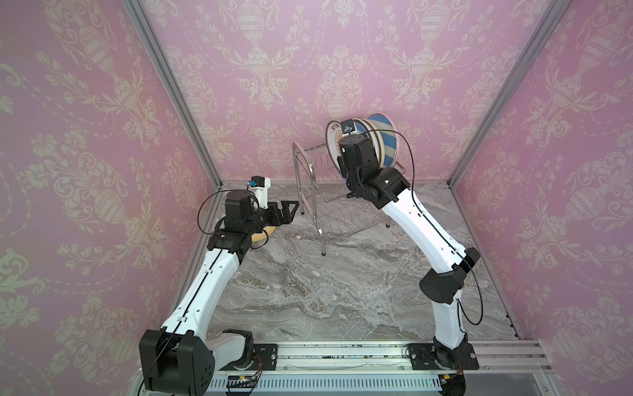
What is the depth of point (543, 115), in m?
0.770
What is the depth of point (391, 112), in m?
0.981
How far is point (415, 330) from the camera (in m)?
0.806
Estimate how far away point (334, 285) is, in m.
0.900
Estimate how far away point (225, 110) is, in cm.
98.0
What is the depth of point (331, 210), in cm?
105.8
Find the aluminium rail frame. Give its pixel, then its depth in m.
(364, 368), 0.742 m
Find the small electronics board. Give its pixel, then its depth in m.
(238, 381), 0.746 m
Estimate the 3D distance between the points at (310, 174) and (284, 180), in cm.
57.4
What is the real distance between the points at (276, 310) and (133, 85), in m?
0.832
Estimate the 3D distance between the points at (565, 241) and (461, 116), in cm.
56.1
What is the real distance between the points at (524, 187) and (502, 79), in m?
0.392
